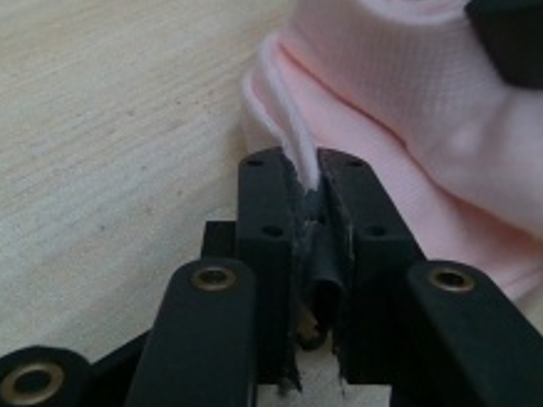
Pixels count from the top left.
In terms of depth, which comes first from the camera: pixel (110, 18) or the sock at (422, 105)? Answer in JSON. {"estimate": "sock at (422, 105)"}
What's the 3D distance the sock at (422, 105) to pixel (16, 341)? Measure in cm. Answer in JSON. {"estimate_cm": 8.5}
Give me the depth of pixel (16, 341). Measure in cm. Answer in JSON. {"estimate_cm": 9.3}
